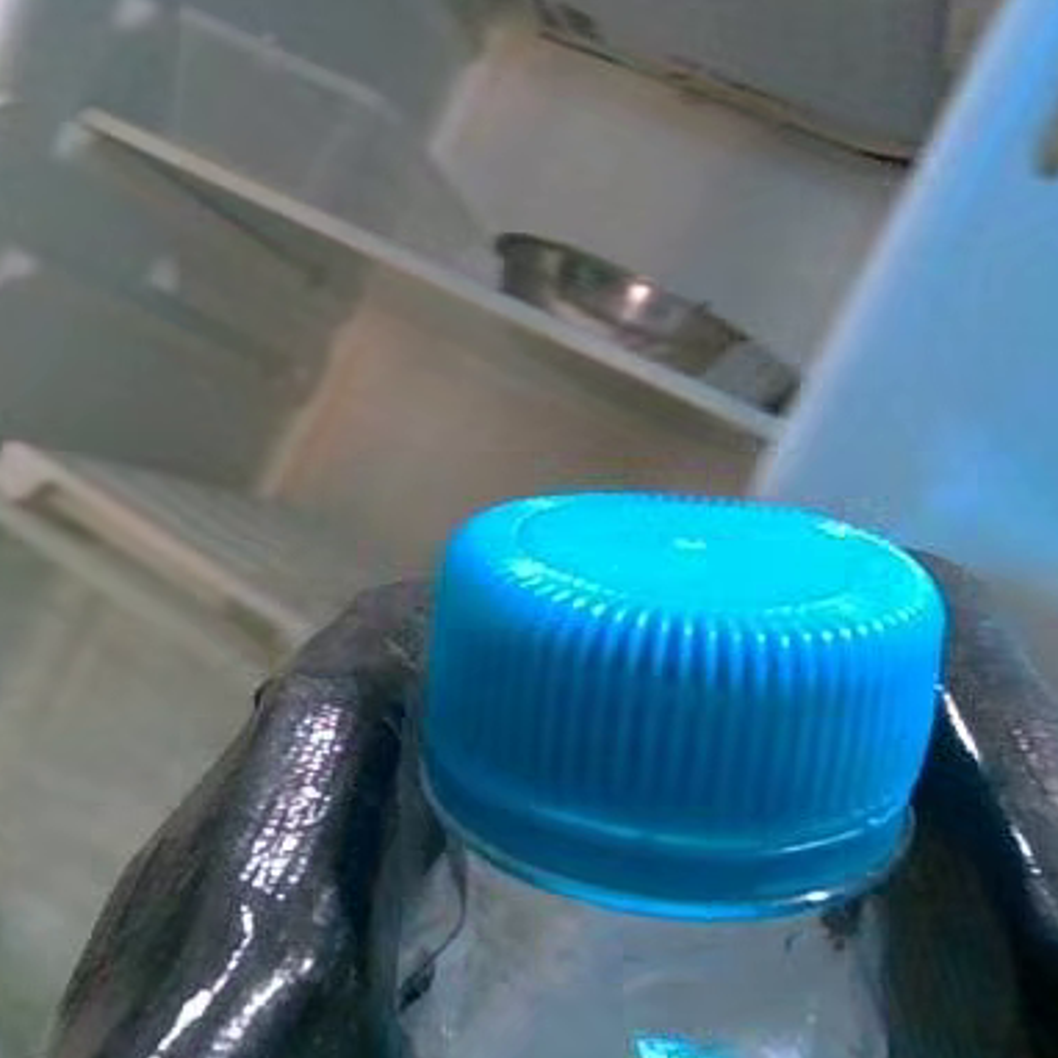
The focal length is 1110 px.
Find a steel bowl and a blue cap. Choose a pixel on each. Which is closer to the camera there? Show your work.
Steel bowl: pixel (569, 281), depth: about 47.0 cm
Blue cap: pixel (679, 688), depth: about 5.8 cm
Depths: 5.8 < 47.0
Answer: blue cap
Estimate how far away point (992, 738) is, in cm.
6.6
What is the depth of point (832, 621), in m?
0.06
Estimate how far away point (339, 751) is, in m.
0.07
